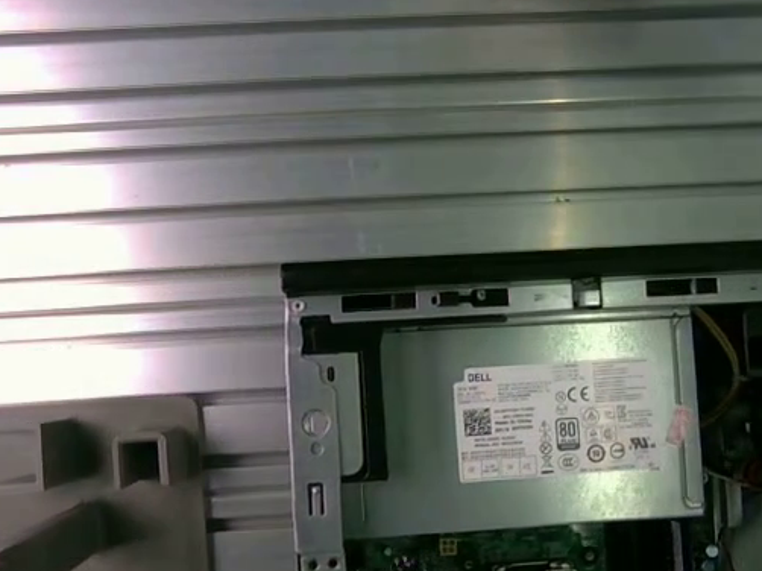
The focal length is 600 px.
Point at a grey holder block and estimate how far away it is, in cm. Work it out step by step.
Position in the image: (143, 456)
Edge pixels: (112, 462), (191, 455)
Apparent size = sqrt((191 - 112)**2 + (462 - 455)**2) = 79 px
True size ~ 4.7 cm
Distance = focal length * true size / apparent size = 600 * 4.7 / 79 = 35.7 cm
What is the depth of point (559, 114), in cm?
39.2
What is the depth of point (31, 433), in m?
0.369
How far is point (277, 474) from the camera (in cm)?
37.9
